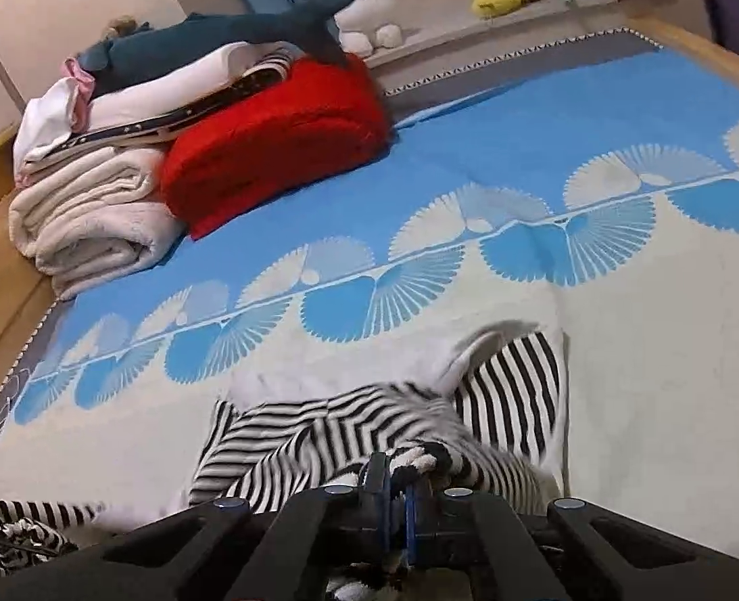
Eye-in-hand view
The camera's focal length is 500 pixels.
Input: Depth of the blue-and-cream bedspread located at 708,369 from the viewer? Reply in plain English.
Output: I'd say 430 millimetres.
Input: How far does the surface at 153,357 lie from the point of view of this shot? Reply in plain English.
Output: Looks like 950 millimetres.
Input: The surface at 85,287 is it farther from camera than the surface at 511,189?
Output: yes
